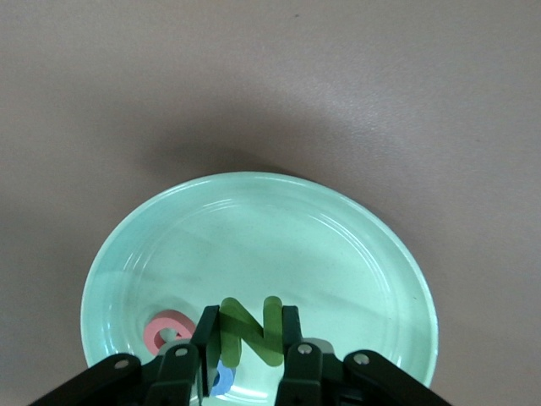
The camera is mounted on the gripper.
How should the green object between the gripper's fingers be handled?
It should be held firmly but gently so that it neither slips nor becomes deformed.
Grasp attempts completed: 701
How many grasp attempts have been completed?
701 grasp attempts
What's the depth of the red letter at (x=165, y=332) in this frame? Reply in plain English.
The depth of the red letter at (x=165, y=332) is 20.5 cm.
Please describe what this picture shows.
A black gripper is positioned around a green, zigzag-shaped piece above a pale turquoise plate, with a pink ring-shaped piece and a partly hidden blue piece nearby.
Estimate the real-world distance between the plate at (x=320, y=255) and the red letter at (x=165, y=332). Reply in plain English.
Taking depth into account, the plate at (x=320, y=255) and the red letter at (x=165, y=332) are 11.0 cm apart.
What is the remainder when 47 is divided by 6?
Five
